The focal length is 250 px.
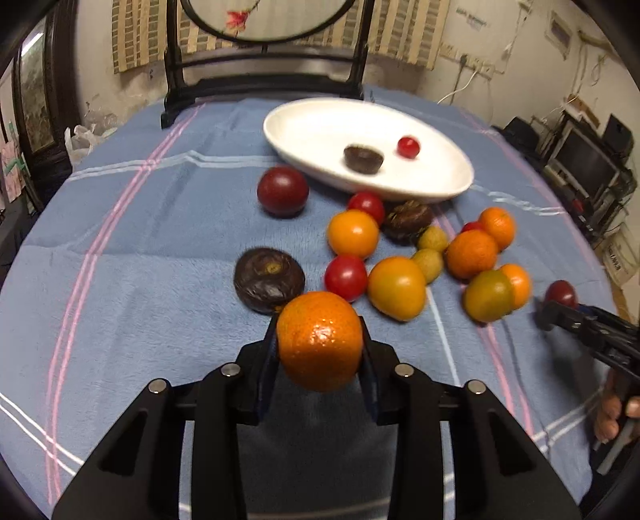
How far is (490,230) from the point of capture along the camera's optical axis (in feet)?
0.641

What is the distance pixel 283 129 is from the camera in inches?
10.68

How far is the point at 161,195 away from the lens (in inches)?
7.96

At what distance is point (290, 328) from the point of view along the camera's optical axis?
100 mm

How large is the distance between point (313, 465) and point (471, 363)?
4.82 inches

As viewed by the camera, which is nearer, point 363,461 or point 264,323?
point 363,461

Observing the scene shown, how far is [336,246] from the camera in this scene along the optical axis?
168 mm

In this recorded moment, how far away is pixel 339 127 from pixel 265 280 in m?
0.276

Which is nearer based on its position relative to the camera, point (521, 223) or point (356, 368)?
point (356, 368)

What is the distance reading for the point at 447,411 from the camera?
0.202 feet

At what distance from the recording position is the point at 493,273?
5.59 inches

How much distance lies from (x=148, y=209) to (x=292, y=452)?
229 millimetres

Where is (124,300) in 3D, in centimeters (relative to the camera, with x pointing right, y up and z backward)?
(-13.9, -2.6, -13.6)

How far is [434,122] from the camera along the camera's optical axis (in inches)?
17.26

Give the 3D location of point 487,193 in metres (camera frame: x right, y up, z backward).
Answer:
(0.245, 0.101, -0.279)

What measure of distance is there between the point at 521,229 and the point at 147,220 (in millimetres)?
431

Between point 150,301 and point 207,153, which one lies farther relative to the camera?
point 207,153

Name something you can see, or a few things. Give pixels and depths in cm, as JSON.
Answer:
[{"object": "dark brown fruit", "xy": [364, 159], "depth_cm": 22.6}, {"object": "orange tangerine", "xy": [320, 348], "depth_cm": 9.2}, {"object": "dark wrinkled fruit", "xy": [269, 279], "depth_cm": 13.9}, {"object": "white oval plate", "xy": [280, 132], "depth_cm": 26.3}, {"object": "cherry tomato", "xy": [408, 147], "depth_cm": 26.6}]
